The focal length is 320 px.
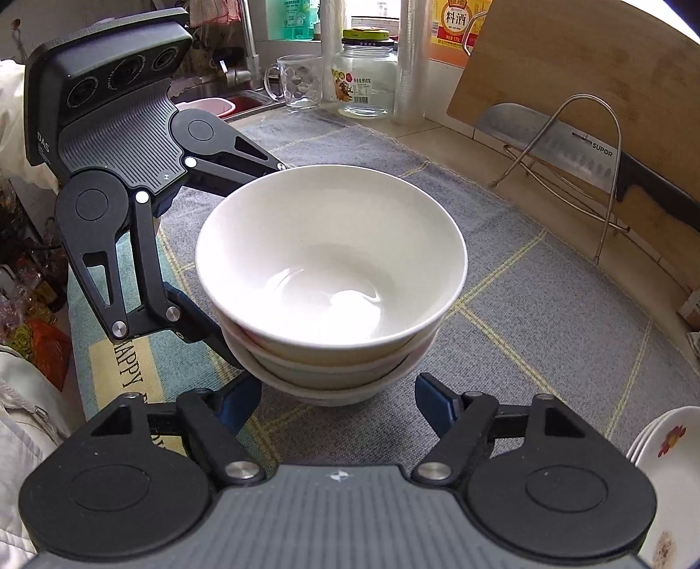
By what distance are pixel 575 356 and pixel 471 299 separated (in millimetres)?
93

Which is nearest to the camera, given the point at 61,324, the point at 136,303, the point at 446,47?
the point at 136,303

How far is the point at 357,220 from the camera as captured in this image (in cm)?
15.6

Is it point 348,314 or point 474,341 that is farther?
point 474,341

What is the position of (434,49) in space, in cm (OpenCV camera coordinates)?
(15.1, -39.2, 38.5)

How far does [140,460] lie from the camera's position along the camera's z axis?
2.07 inches

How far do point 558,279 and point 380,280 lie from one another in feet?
0.632

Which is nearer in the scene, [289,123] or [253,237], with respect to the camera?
[253,237]

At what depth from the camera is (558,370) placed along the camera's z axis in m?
0.183

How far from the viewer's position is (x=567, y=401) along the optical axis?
0.168 meters

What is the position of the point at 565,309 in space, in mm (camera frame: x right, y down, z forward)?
(183, 9, 217)

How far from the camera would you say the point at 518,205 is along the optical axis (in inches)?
12.07

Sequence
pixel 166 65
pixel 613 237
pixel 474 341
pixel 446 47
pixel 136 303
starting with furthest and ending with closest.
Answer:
pixel 446 47, pixel 613 237, pixel 136 303, pixel 474 341, pixel 166 65

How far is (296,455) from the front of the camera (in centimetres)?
15.9

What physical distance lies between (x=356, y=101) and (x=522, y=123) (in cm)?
27.3

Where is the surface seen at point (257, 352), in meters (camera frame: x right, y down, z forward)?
(-0.029, 0.020, 0.115)

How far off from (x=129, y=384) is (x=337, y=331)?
15.3cm

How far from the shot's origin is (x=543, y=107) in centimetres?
24.8

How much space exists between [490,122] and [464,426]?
0.351 meters

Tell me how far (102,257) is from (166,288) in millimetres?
36

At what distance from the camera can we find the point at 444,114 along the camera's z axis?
44.1 centimetres

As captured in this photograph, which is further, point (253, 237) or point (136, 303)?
point (136, 303)

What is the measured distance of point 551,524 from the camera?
0.035 meters
